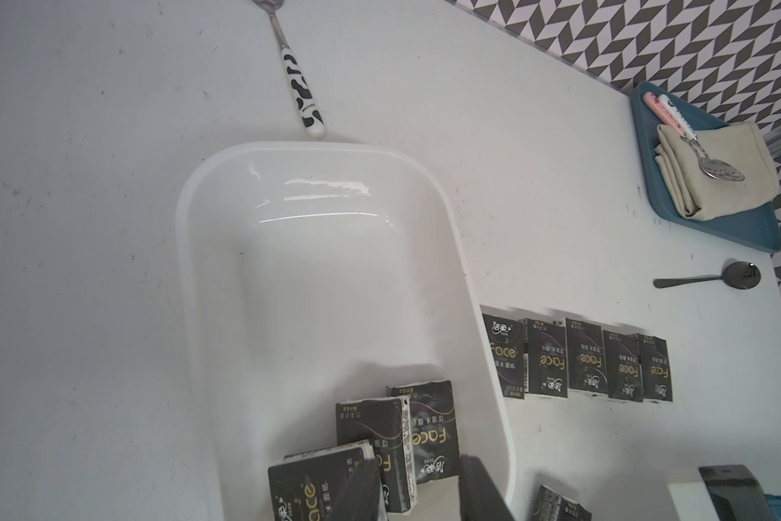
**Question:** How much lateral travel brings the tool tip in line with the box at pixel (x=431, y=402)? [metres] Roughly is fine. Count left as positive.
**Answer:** -0.03

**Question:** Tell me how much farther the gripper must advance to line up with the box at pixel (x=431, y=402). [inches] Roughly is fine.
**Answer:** 4

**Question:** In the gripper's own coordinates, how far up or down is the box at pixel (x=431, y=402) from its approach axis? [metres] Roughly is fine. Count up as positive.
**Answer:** -0.08

